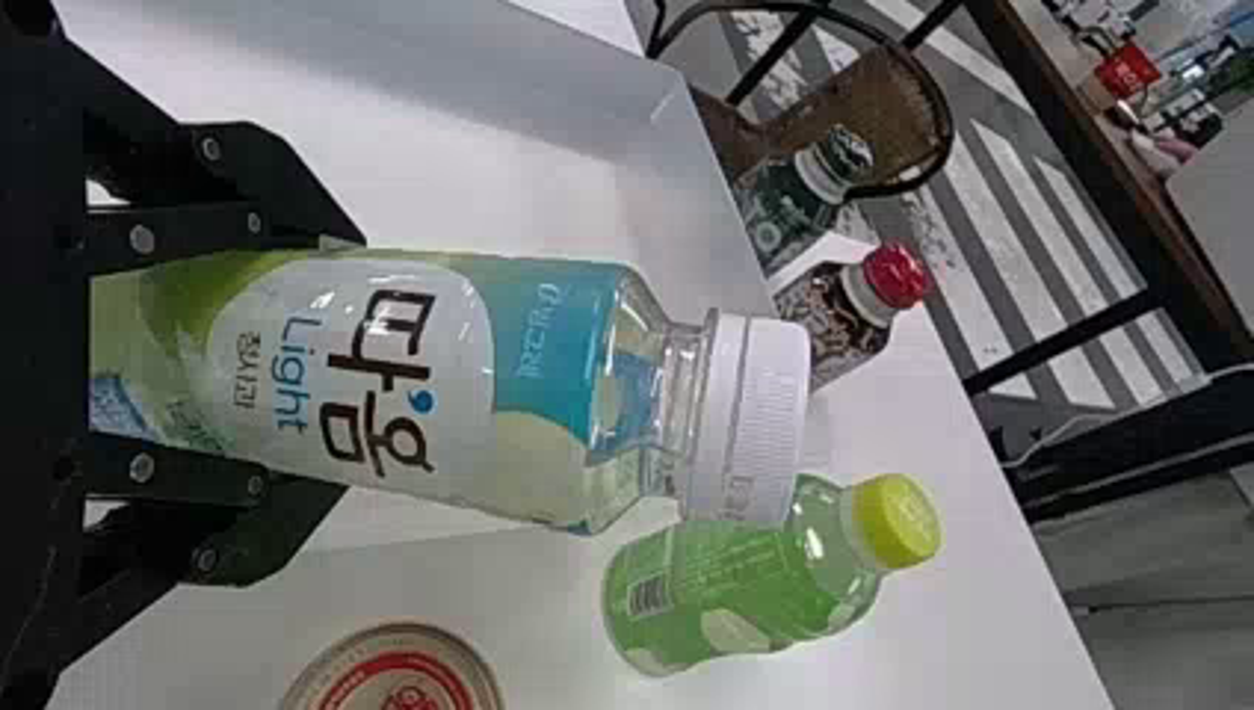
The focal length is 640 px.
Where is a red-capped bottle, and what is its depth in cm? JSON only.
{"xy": [847, 300], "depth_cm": 35.9}
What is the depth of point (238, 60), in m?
0.330
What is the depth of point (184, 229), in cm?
10.6
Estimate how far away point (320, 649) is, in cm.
23.2
